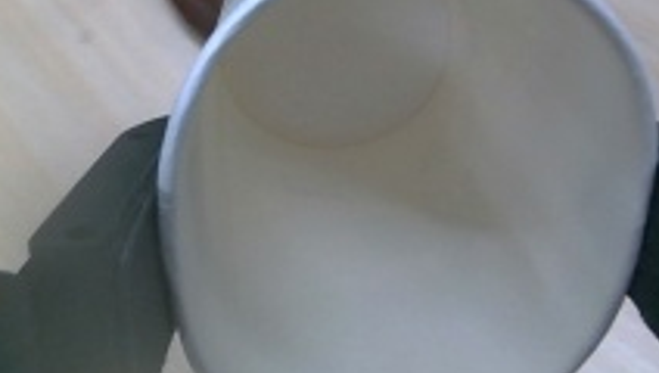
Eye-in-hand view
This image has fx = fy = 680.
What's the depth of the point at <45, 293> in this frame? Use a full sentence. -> The depth at the point at <45, 293> is 6.9 cm.
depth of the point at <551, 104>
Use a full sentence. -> In this image, the depth of the point at <551, 104> is roughly 10.0 cm.
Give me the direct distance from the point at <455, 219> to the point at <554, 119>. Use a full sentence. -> Between the point at <455, 219> and the point at <554, 119>, the distance is 3.1 cm.
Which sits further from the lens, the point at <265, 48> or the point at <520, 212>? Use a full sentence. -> Ranking the point at <520, 212> and the point at <265, 48> by depth, the farther comes out as the point at <265, 48>.
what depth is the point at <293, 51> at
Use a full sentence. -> The point at <293, 51> appears at a camera distance of 14.0 cm.
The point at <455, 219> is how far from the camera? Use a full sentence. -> Relative to the camera, the point at <455, 219> sits at a depth of 12.5 cm.
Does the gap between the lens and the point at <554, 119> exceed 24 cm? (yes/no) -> No.
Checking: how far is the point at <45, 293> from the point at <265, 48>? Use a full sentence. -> The segment joining the point at <45, 293> and the point at <265, 48> has a length of 8.2 cm.
